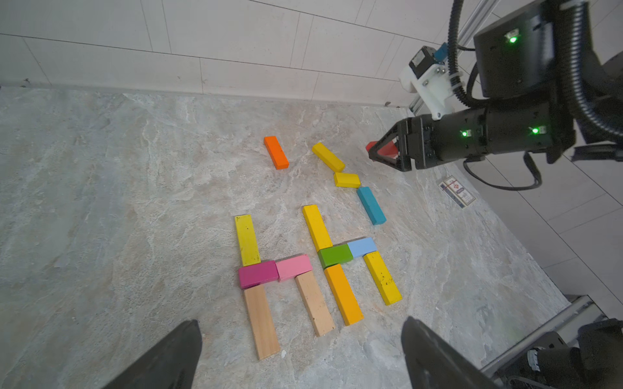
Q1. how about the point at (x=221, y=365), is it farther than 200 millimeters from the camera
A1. Yes.

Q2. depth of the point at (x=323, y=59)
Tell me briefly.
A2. The camera is 598 millimeters from the point at (x=323, y=59).

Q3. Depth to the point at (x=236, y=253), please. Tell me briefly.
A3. The point at (x=236, y=253) sits about 357 millimeters away.

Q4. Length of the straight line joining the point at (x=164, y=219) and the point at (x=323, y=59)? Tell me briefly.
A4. Just about 544 millimeters.

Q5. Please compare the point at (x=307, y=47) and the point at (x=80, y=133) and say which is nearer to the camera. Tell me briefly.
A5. the point at (x=80, y=133)

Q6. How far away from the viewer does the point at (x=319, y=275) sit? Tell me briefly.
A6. Close to 379 millimeters.

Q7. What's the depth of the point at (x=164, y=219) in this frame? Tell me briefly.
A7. That's 354 millimeters.

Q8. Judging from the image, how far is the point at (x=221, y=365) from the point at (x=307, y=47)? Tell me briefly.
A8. The distance is about 647 millimeters.

